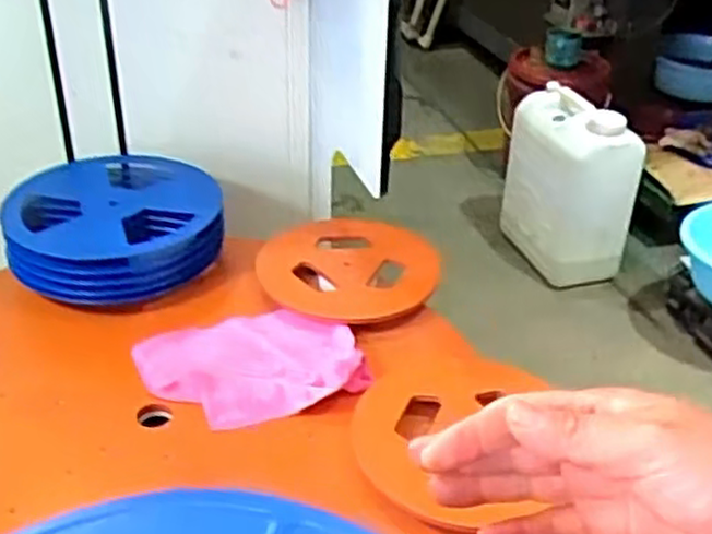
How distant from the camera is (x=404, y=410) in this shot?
1.059m

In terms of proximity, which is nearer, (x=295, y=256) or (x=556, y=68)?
(x=295, y=256)

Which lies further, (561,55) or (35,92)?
(561,55)

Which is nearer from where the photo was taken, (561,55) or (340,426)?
(340,426)

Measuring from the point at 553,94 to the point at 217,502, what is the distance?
1.792 metres

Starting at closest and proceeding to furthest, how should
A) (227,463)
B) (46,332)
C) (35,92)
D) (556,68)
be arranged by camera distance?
1. (227,463)
2. (46,332)
3. (35,92)
4. (556,68)

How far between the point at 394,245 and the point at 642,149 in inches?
32.91

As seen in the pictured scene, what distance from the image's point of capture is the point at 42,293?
121.2 centimetres

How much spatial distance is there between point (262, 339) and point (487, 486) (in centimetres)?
81.1

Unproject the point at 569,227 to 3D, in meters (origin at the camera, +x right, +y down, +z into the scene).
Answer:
(0.493, -0.091, 2.012)

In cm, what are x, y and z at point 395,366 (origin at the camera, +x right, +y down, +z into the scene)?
(5.2, 12.9, 112.5)

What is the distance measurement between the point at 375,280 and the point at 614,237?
963mm

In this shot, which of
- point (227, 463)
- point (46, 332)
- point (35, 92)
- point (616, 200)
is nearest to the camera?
point (227, 463)

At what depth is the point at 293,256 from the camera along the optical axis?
4.258ft

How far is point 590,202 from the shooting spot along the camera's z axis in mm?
1969

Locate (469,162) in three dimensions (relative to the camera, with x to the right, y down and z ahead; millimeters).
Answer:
(320, -297, 2468)

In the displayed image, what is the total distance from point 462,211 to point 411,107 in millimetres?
649

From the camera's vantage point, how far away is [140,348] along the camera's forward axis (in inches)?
45.85

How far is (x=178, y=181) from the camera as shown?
135.1 cm

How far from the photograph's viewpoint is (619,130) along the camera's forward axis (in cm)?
188.6

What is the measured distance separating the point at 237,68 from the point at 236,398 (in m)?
0.645

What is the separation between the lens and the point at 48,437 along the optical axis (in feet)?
3.362

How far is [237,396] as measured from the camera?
1078 millimetres
